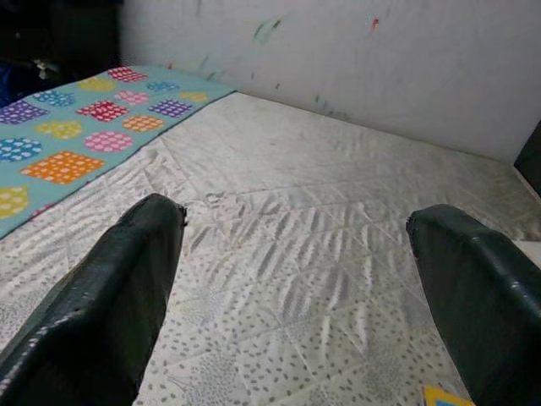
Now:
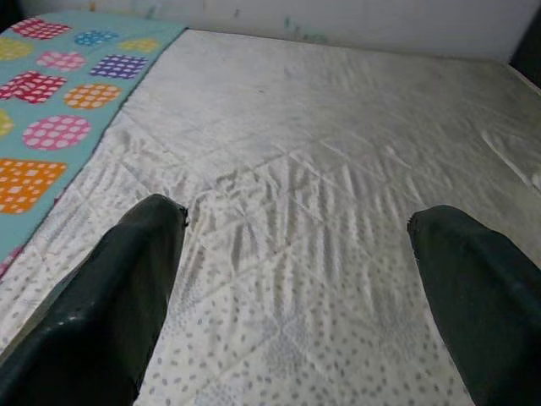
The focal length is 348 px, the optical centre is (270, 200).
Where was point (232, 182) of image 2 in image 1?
[218, 199]
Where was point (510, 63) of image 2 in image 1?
[514, 164]
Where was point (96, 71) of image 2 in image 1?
[153, 108]
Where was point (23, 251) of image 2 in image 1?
[53, 206]
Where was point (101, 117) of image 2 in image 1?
[143, 138]
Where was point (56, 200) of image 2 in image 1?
[88, 182]
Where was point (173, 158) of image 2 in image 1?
[182, 175]
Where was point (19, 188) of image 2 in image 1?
[68, 170]
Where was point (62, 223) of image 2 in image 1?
[85, 197]
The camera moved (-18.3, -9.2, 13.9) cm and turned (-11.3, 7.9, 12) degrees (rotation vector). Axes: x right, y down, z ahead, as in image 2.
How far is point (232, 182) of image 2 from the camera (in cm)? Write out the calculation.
Match in image 1: (218, 199)
Lens distortion: small
With the camera's turn undone = (218, 199) rotated by (11.3, -7.9, -12) degrees = (160, 145)
Disparity in x = 160 - 232 = -72 px
Pixels from centre = 160 - 270 = -110 px
Depth = (focal length * move right - pixels from centre * move ahead) / disparity = (348 * (-18.3) - (-110) * 13.9) / (-72) = (-6368.4 - (-1529)) / (-72) = -4839.4 / (-72) = 67.2 cm
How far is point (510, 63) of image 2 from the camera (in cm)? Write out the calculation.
Match in image 1: (514, 164)
Lens distortion: small
With the camera's turn undone = (514, 164) rotated by (11.3, -7.9, -12) degrees = (440, 54)
Disparity in x = 440 - 510 = -70 px
Pixels from centre = 440 - 270 = 170 px
Depth = (focal length * move right - pixels from centre * move ahead) / disparity = (348 * (-18.3) - 170 * 13.9) / (-70) = (-6368.4 - 2363) / (-70) = -8731.4 / (-70) = 124.7 cm
